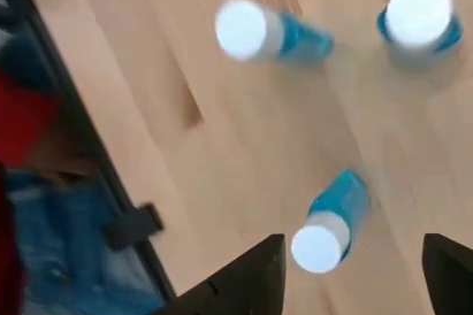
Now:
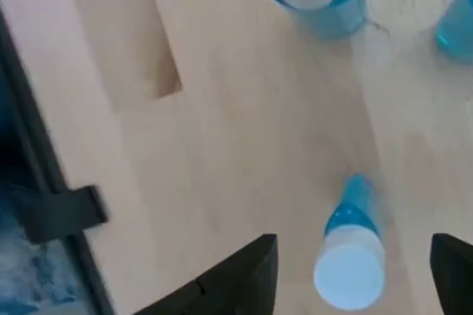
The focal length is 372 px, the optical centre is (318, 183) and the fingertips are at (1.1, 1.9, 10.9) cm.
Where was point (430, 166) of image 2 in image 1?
[405, 155]
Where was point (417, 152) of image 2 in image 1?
[392, 146]
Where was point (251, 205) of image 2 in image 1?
[266, 206]
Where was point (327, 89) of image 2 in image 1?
[312, 104]
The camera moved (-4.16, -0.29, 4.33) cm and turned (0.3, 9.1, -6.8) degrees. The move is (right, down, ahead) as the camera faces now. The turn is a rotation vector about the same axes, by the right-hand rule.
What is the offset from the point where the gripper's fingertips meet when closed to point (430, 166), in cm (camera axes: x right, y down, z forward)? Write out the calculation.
Same point in image 1: (405, 155)
Lens distortion: small
Corrected for the turn = (405, 155) rotated by (-0.3, -9.1, 6.8) degrees = (347, 164)
Shift in x = 347 - 430 = -83 px
Pixels from centre = 347 - 318 = 29 px
Depth = (focal length × move right - pixels from centre × move ahead) / shift = (372 × (-4.16) - 29 × 4.33) / (-83) = (-1547.52 - 125.57) / (-83) = -1673.09 / (-83) = 20.2 cm
Right of the camera = (x - centre x) × depth / focal length = (430 - 318) × 20.2 / 372 = 6.1 cm
Down from the camera = (y - centre y) × depth / focal length = (166 - 183) × 20.2 / 372 = -0.9 cm
Offset = (right, down, depth) - fingertips = (6.1, -0.9, 20.2) - (1.1, 1.9, 10.9) = (5.0, -2.8, 9.3) cm
Between the fingers? no
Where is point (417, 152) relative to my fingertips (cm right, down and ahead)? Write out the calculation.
Same point in image 1: (392, 146)
Lens distortion: small
Corrected for the turn = (392, 146) rotated by (-0.3, -9.1, 6.8) degrees = (336, 154)
Shift in x = 336 - 417 = -81 px
Pixels from centre = 336 - 318 = 18 px
Depth = (focal length × move right - pixels from centre × move ahead) / shift = (372 × (-4.16) - 18 × 4.33) / (-81) = (-1547.52 - 77.94) / (-81) = -1625.46 / (-81) = 20.1 cm
Right of the camera = (x - centre x) × depth / focal length = (417 - 318) × 20.1 / 372 = 5.3 cm
Down from the camera = (y - centre y) × depth / focal length = (152 - 183) × 20.1 / 372 = -1.7 cm
Offset = (right, down, depth) - fingertips = (5.3, -1.7, 20.1) - (1.1, 1.9, 10.9) = (4.2, -3.6, 9.2) cm
Between the fingers? no
